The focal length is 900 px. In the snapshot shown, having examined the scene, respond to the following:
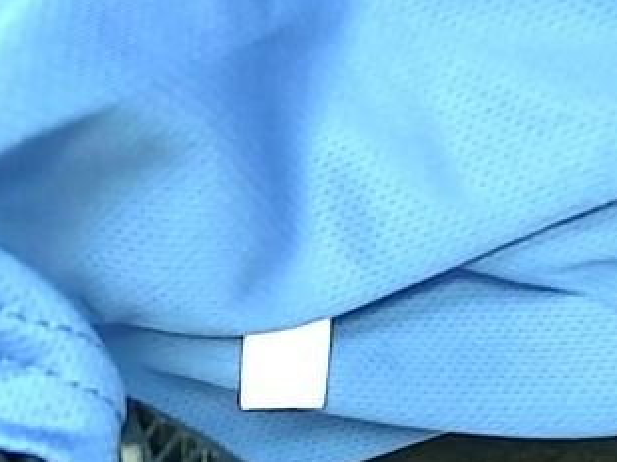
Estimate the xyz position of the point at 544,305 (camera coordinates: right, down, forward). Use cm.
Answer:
(4.0, 1.3, 16.2)

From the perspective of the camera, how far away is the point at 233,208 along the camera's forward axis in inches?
5.53

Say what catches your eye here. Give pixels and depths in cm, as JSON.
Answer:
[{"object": "small white tag", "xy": [281, 373], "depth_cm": 15.2}]

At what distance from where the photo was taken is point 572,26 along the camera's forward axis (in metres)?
0.153

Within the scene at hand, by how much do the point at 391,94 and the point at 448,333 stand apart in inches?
1.66

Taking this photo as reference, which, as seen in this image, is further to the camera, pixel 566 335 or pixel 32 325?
pixel 566 335

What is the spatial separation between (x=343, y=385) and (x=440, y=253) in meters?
0.028

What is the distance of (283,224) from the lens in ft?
0.477

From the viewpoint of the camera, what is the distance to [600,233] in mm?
160

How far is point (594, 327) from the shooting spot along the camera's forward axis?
16.2cm

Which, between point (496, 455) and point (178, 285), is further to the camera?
point (496, 455)

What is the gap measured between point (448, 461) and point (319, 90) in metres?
0.086

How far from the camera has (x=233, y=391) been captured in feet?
0.511

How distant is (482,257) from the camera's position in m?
0.157

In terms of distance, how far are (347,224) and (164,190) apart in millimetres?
30

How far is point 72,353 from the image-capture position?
117 mm

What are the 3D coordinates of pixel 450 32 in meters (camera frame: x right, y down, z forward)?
(0.022, -0.031, 0.151)
